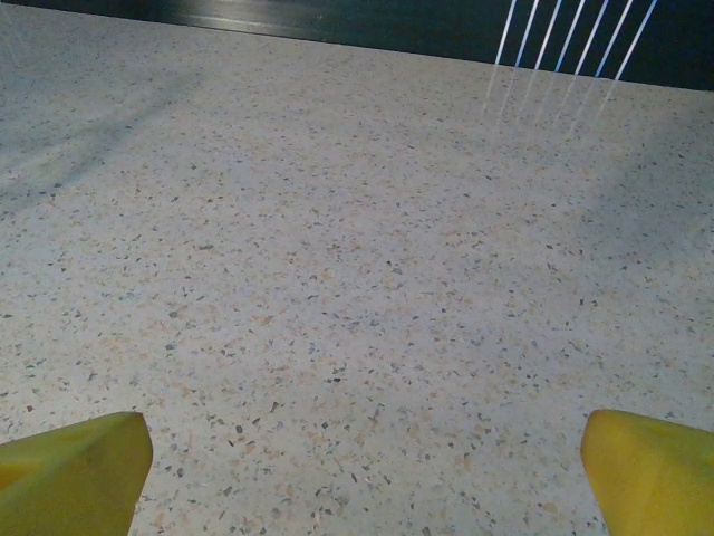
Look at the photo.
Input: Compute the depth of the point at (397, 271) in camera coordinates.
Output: 22.6 cm from the camera.
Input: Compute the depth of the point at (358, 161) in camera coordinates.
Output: 28.9 cm from the camera.
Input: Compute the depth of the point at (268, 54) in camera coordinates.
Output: 39.1 cm from the camera.
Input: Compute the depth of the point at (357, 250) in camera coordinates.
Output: 23.5 cm from the camera.
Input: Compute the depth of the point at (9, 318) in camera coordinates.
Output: 19.4 cm from the camera.
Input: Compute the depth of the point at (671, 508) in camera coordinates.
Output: 6.8 cm from the camera.
